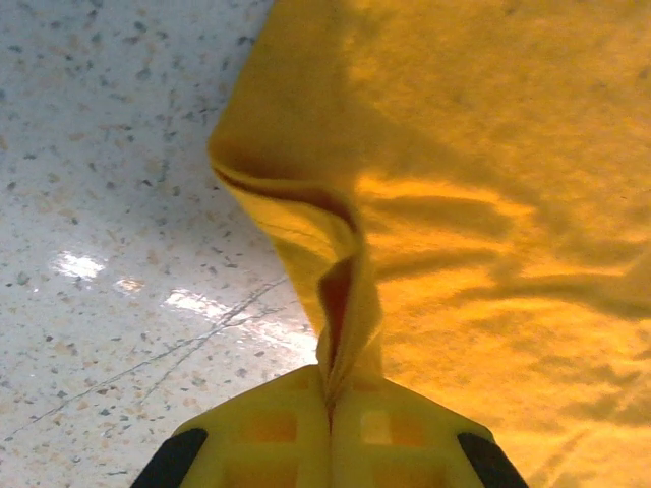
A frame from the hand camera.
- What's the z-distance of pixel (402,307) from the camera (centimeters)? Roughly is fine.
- Its depth is about 13 cm.
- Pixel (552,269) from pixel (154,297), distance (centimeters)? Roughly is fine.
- Close to 13 cm.
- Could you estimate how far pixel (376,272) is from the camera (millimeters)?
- I'd estimate 127 mm.
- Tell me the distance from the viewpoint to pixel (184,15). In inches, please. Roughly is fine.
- About 4 in from the camera.
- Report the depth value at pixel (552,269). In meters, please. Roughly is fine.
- Maybe 0.14 m.
